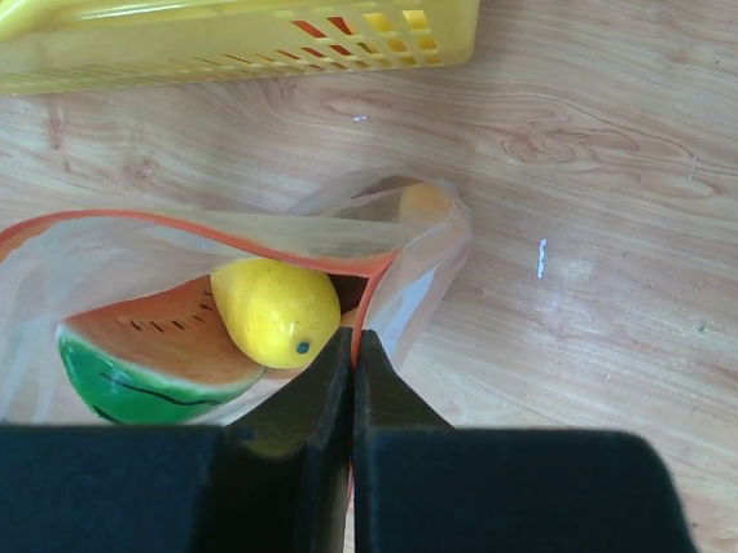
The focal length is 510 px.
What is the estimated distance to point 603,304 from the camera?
1.075ft

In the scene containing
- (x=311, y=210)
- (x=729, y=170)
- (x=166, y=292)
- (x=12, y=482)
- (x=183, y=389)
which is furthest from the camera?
(x=311, y=210)

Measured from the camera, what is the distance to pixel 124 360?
0.766 ft

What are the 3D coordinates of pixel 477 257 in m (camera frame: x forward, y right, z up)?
(0.345, 0.074, 0.013)

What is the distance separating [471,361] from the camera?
35.7 cm

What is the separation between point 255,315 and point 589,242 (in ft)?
0.710

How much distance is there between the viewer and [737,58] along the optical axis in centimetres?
28.6

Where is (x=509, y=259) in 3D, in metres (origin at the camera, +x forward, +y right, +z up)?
(0.339, 0.095, 0.011)

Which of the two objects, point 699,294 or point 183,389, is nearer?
point 183,389

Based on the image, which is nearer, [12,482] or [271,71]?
[12,482]

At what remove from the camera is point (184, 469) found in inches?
1.26

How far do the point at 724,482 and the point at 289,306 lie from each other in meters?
0.308

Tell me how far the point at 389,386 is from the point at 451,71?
283 mm

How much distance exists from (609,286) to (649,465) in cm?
32.4

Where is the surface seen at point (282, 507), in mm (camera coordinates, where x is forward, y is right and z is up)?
(50, -9, -23)

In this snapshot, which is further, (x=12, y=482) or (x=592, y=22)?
(x=592, y=22)

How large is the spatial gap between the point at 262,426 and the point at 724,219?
328 millimetres

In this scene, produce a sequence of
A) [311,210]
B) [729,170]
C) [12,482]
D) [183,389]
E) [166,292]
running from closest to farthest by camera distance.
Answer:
[12,482]
[183,389]
[166,292]
[729,170]
[311,210]

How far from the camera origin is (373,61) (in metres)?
0.294

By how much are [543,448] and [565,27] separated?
340 millimetres

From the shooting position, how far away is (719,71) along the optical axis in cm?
29.0

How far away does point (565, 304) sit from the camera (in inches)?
13.16

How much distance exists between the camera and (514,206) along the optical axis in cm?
33.3
